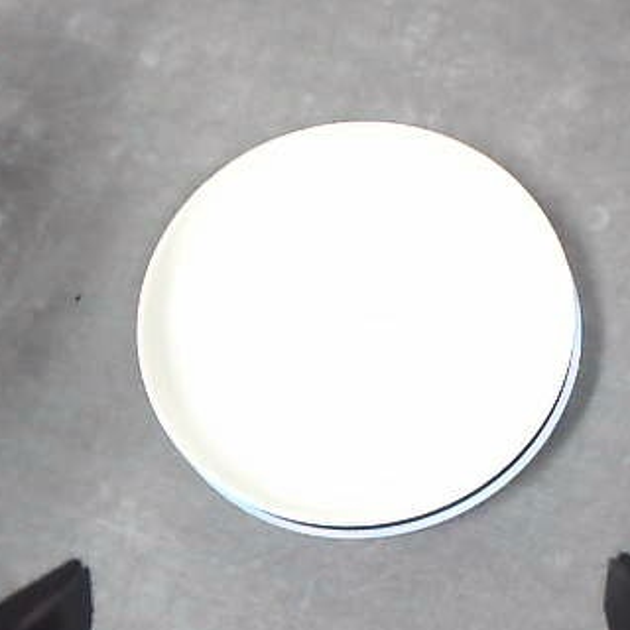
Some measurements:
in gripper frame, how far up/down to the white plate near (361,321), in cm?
Move the gripper 6.4 centimetres down.
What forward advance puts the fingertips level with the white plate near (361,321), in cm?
31.8 centimetres from the fingertips.
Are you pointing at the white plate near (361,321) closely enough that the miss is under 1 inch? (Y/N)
N
